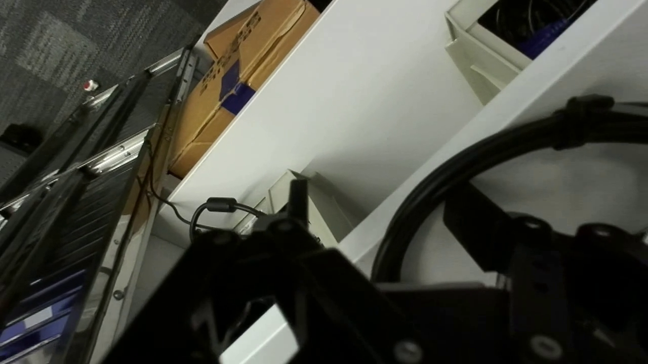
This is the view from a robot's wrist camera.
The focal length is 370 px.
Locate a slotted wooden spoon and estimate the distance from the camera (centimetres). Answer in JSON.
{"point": null, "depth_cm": null}

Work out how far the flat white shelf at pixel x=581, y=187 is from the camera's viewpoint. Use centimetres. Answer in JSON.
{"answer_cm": 18.3}

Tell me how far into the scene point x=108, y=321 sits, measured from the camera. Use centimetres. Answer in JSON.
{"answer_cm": 36.7}

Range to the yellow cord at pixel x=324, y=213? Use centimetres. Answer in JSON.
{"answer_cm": null}

